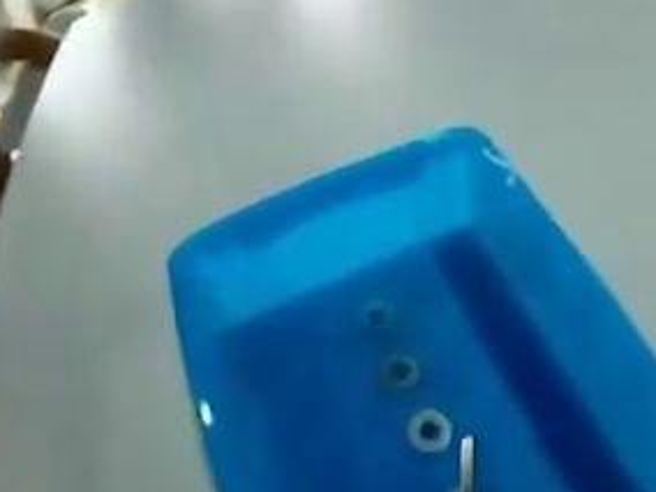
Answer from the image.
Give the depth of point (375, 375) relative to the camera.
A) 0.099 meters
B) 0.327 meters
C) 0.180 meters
C
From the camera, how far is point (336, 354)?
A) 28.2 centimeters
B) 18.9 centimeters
B
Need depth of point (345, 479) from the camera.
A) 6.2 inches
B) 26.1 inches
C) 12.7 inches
A
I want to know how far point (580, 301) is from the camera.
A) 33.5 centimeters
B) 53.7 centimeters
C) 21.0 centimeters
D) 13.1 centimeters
D
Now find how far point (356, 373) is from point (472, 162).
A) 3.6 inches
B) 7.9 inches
A
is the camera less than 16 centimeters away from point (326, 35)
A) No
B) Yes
A
